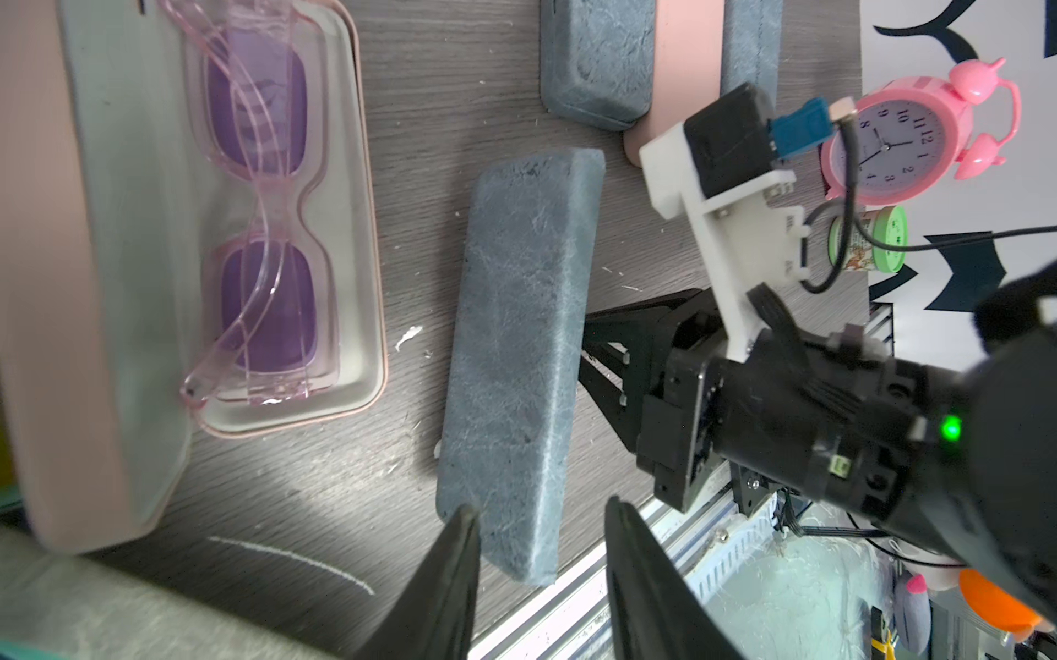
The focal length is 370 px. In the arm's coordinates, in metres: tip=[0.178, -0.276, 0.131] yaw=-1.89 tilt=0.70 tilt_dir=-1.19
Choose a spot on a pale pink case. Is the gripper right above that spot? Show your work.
Pale pink case: at (367, 229)
Where the gripper would land: (416, 412)
Error right in the image ~ -0.022 m
Error up in the image ~ 0.086 m
Image right, in the arm's axes = (cos(yaw), sin(yaw)) = (cos(-1.89), sin(-1.89)) = (-0.314, -0.949)
Image up, in the arm's axes = (-sin(yaw), cos(yaw)) = (0.949, -0.314)
Move = error right * image right + error up * image up = -0.022 * (-0.314, -0.949) + 0.086 * (0.949, -0.314) = (0.089, -0.006) m
Goal = tip + move = (0.178, -0.276) + (0.089, -0.006) = (0.267, -0.282) m
Distance to move = sqrt(0.089**2 + (-0.006)**2) = 0.089 m
Lined up (within 0.02 m)? 0.089 >= 0.02, so no
